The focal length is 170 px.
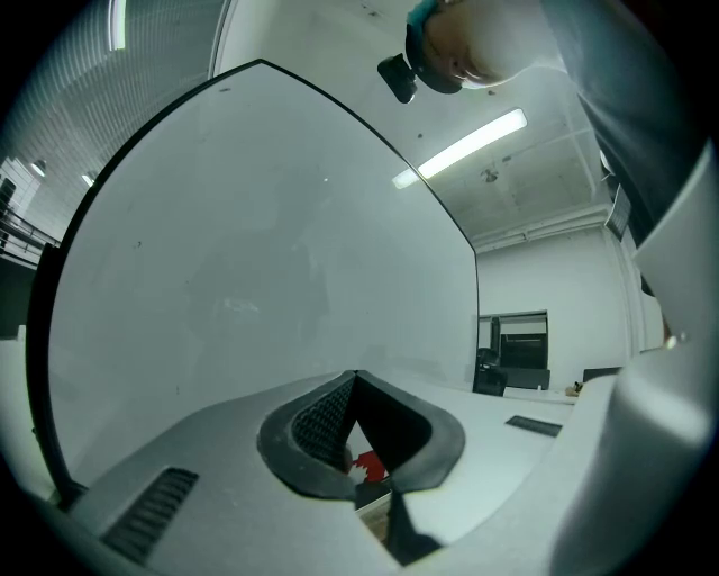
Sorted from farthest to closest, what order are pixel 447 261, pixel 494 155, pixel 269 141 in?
pixel 494 155, pixel 447 261, pixel 269 141

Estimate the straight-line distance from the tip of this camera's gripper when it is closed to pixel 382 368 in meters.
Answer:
0.187

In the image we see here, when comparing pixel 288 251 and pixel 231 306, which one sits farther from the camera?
pixel 288 251

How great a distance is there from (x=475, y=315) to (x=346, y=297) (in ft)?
2.221

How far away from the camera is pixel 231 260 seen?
0.162 metres

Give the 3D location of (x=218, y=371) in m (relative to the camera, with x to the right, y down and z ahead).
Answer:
(-0.146, 0.089, 0.136)

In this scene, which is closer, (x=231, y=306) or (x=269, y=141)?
(x=231, y=306)

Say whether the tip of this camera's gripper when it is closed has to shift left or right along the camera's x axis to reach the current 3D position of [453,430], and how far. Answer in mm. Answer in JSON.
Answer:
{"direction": "right", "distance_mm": 28}

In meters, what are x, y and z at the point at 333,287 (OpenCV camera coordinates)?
(-0.037, 0.001, 0.238)

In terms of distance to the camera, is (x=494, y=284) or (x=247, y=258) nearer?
(x=247, y=258)

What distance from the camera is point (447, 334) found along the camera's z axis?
0.448m

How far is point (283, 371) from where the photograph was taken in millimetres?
178

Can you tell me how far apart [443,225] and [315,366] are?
1.932ft

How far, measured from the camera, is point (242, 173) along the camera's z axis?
0.173 metres

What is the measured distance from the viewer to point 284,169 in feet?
0.696

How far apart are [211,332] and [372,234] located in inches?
11.10

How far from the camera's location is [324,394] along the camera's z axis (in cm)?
7.5

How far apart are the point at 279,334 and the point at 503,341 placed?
2953 mm

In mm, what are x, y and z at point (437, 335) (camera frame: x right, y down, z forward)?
(204, 127, 408)

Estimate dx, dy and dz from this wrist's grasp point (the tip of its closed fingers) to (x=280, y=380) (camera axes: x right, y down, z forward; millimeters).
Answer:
(-100, 57, 64)

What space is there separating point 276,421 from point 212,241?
0.631 feet

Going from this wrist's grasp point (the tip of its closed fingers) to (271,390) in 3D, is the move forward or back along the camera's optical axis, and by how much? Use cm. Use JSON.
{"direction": "forward", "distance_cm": 5.1}

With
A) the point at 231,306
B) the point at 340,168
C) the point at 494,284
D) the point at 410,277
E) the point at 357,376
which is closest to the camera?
the point at 357,376

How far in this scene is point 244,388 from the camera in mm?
148

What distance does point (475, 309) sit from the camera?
66.6 cm

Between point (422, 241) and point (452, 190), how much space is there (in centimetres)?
231.1

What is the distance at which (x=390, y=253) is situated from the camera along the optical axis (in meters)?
0.330
